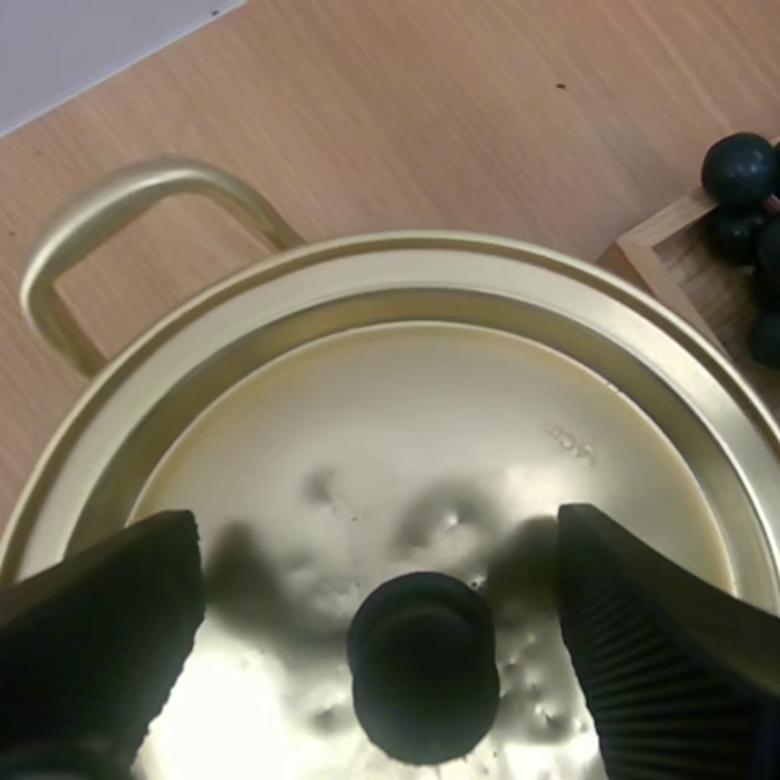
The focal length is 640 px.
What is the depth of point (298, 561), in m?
0.126
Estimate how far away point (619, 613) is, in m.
0.089
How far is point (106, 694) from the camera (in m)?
0.089
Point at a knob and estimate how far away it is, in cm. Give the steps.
Pixel: (421, 663)
Opposite edges: (351, 676), (495, 661)
Size in pixels = sqrt((495 - 351)^2 + (676 - 661)^2) = 145 px
Real size ≈ 2.3 cm
Distance = focal length * real size / size in pixels = 640 * 2.3 / 145 = 10.2 cm
